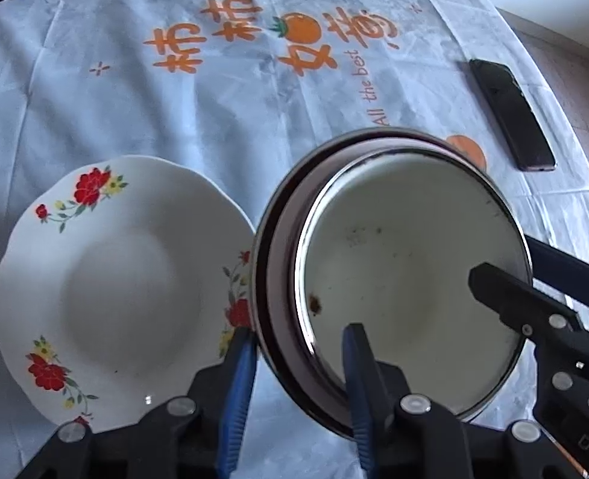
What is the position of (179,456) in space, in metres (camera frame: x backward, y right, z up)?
(-0.065, -0.024, -0.045)

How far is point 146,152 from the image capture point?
27.0 cm

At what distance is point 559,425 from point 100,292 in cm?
24.7

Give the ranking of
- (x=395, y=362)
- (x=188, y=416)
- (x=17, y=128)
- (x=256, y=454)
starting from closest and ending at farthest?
(x=188, y=416), (x=395, y=362), (x=256, y=454), (x=17, y=128)

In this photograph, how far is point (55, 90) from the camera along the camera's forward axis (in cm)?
27.5

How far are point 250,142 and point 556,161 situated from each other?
0.361 metres

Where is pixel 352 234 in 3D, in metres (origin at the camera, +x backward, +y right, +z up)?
(-0.169, 0.027, 0.002)

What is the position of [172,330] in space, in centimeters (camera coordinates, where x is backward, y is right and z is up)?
(-21.7, -7.6, -5.7)

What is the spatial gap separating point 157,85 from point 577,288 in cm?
33.9

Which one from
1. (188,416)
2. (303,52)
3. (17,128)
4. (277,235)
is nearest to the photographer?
(188,416)

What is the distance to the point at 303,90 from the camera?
0.320 metres

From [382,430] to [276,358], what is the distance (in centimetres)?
4.9

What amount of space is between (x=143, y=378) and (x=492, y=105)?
17.19 inches

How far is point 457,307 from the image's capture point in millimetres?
160

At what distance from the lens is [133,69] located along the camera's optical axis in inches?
11.65

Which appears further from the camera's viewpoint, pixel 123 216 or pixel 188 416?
pixel 123 216

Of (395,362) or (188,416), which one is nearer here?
(188,416)

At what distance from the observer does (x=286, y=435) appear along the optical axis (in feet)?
0.726

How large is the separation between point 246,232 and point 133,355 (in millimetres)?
106

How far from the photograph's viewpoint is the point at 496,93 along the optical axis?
37.2 centimetres

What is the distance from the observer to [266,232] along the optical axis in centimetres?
12.3

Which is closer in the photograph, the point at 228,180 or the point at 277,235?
the point at 277,235

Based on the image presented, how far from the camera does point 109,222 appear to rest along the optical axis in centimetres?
22.4
